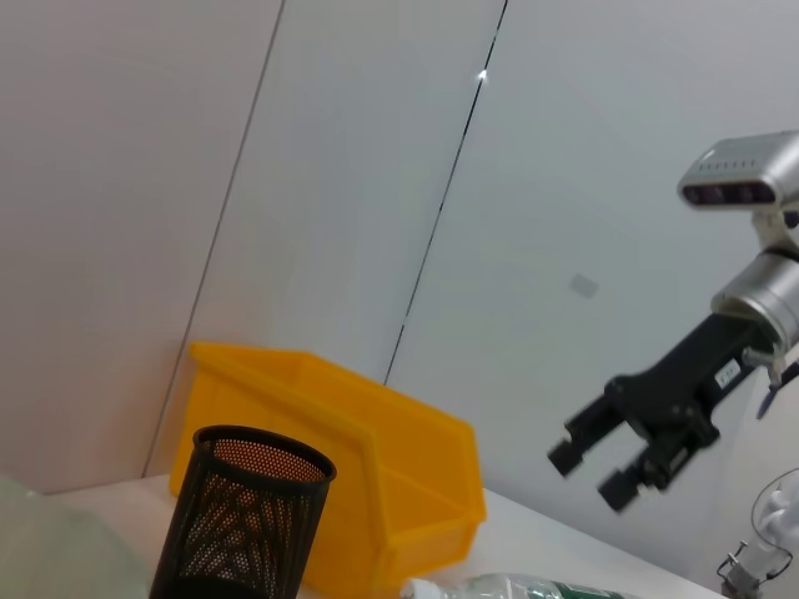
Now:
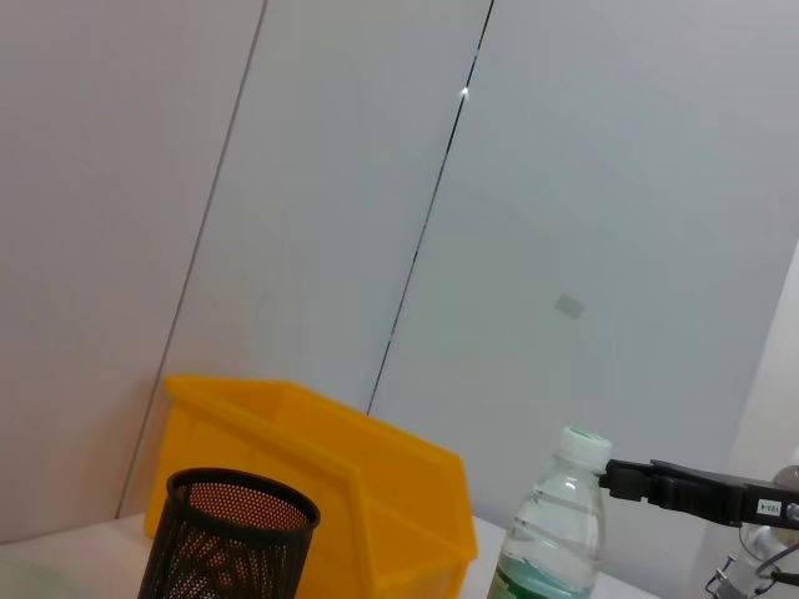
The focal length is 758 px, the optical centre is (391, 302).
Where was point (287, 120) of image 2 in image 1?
[309, 99]
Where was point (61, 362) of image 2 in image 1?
[94, 325]
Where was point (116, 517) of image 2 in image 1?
[143, 475]
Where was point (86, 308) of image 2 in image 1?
[118, 275]
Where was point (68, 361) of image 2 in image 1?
[100, 324]
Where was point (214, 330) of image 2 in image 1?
[236, 301]
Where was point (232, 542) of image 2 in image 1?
[253, 491]
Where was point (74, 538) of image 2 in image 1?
[103, 493]
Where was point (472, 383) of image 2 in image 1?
[485, 361]
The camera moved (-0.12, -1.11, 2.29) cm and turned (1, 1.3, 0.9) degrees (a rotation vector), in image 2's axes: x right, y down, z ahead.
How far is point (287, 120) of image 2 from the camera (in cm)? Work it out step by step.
Same point in image 1: (309, 99)
Lens distortion: small
With the camera's turn undone = (309, 99) rotated by (-1, -1.3, -0.9) degrees = (289, 114)
Shift in y = 114 - 120 = -6 px, too small to triangulate
Estimated depth ≈ 64.2 cm
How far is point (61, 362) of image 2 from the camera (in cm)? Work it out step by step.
Same point in image 1: (94, 325)
Lens distortion: small
With the camera's turn undone = (94, 325) rotated by (-1, -1.3, -0.9) degrees = (74, 343)
Shift in y = 343 - 362 = -19 px
Pixels from centre = 343 - 302 = 41 px
Depth = (focal length × move down - pixels from centre × move ahead) / shift = (758 × (-1.11) - 41 × 2.29) / (-19) = (-841.38 - 93.89) / (-19) = -935.27 / (-19) = 49.2 cm
